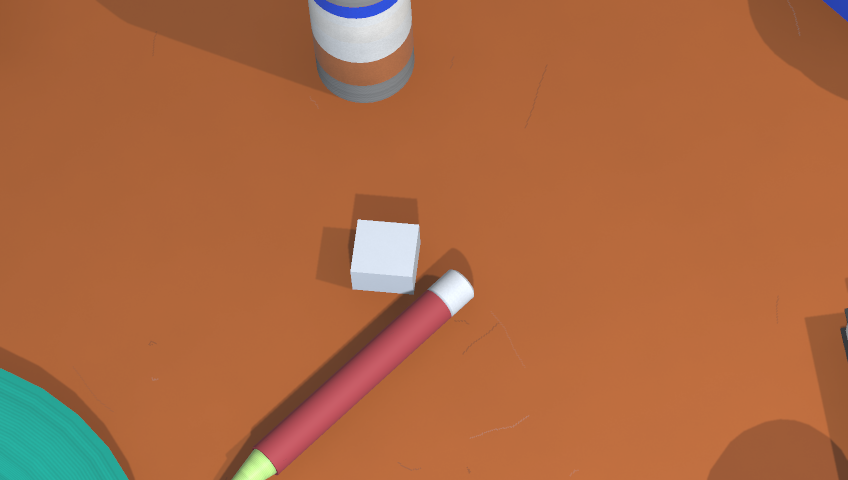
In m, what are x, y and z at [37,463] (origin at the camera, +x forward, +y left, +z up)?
(1.217, 0.162, -0.094)

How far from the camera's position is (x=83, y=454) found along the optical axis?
3.986 ft

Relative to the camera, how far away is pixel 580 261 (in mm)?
1265

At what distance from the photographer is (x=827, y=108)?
4.255 ft

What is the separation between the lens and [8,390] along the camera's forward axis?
48.40 inches

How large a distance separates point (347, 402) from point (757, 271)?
189 millimetres

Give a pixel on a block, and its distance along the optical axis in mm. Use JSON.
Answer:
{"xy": [385, 257], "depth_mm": 1250}

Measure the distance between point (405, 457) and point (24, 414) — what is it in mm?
162

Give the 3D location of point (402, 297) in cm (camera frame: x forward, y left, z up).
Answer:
(126.0, 0.9, -2.5)

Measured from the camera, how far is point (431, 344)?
124.9 centimetres

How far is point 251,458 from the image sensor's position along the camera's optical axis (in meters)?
1.212

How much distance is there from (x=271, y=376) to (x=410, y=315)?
0.215 feet

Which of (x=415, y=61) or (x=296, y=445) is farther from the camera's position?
(x=415, y=61)

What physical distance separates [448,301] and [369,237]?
0.046 metres

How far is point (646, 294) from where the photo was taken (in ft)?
4.123

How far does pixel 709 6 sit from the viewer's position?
1.324 m
